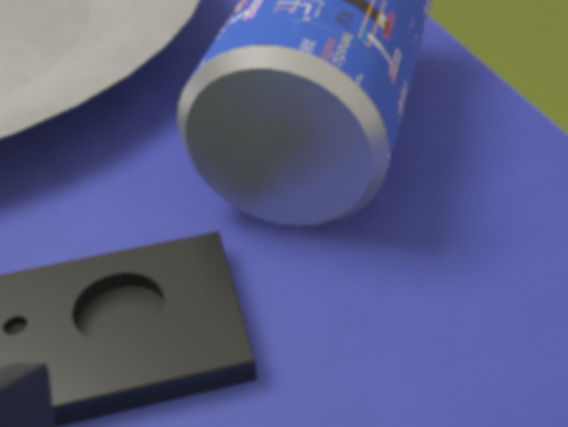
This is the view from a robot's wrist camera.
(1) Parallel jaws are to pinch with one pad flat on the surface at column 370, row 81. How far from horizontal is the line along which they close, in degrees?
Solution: 39
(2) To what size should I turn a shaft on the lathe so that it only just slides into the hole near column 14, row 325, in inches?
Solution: 0.3
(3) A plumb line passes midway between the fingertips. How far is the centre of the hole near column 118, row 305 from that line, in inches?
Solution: 4.1
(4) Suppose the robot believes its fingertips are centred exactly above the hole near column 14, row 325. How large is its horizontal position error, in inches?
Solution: 4.7
